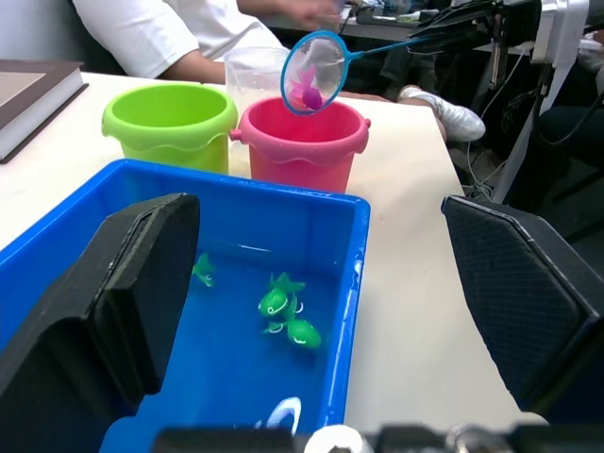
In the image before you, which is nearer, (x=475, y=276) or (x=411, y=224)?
(x=475, y=276)

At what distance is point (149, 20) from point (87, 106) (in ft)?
1.037

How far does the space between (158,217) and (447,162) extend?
470 mm

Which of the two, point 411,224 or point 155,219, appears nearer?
point 155,219

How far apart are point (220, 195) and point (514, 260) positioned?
0.233 meters

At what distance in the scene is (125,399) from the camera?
0.212 ft

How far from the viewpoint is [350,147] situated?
30.4 centimetres

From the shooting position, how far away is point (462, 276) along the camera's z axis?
0.088m

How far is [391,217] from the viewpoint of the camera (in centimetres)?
38.0

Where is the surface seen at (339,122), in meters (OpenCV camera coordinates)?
(0.037, -0.099, 0.359)

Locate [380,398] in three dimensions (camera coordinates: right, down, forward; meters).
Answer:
(0.049, 0.107, 0.225)

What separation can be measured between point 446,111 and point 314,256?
2.876 ft

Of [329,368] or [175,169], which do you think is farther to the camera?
[175,169]

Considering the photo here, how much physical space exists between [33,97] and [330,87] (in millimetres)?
416

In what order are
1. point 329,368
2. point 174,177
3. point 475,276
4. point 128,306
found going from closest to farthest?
point 128,306 < point 475,276 < point 329,368 < point 174,177

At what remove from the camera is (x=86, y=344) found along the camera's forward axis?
0.055 meters

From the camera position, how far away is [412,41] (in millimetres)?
333

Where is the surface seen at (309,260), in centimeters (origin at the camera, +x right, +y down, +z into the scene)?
(0.6, 2.8, 27.9)

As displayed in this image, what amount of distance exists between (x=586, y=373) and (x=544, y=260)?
0.019m

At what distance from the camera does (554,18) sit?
0.909ft

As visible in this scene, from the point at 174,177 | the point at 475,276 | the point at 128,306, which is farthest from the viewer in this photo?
the point at 174,177

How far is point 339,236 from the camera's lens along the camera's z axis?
26.1cm

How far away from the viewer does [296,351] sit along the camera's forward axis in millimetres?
234
